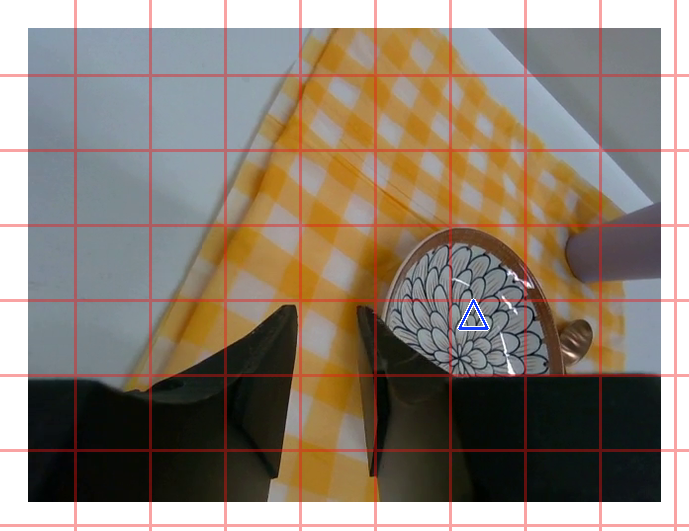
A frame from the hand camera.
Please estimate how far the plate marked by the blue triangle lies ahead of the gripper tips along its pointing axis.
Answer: 0.101 m
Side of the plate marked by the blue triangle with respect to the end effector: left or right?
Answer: right
